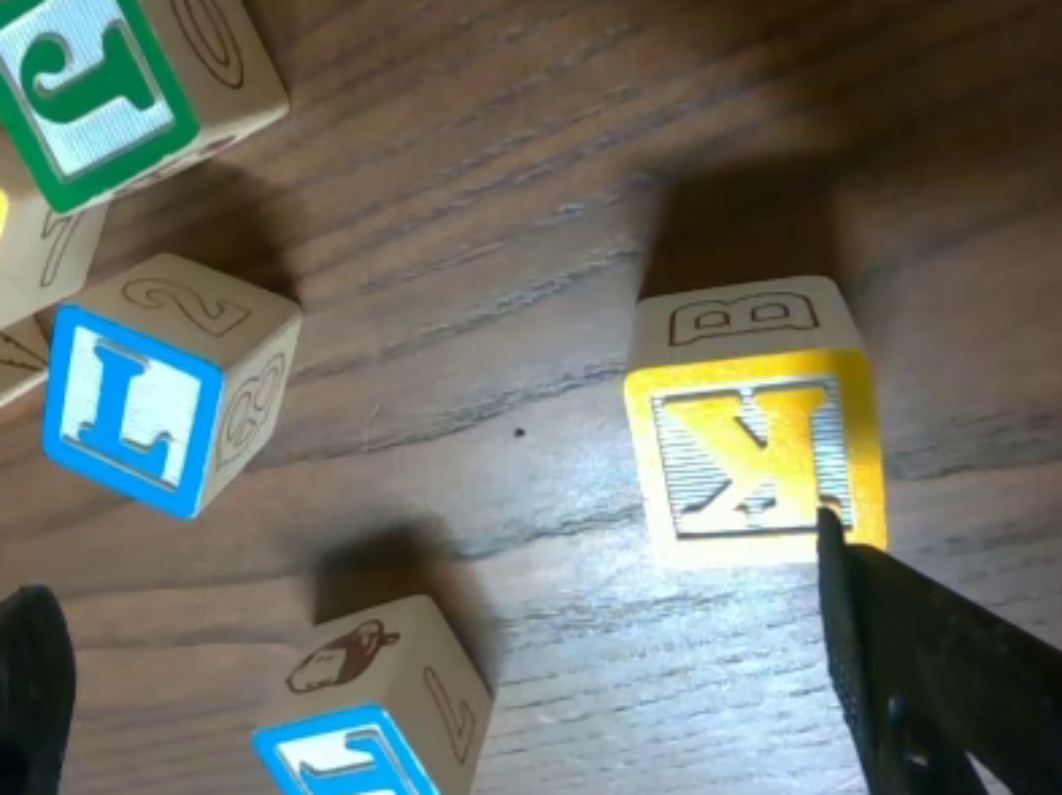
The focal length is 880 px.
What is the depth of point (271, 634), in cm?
18.8
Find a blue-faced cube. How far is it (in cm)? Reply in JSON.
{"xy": [376, 707], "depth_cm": 14.6}
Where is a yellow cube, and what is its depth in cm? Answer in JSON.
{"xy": [755, 450], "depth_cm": 11.3}
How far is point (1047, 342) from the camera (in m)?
0.126
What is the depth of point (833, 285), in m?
0.128
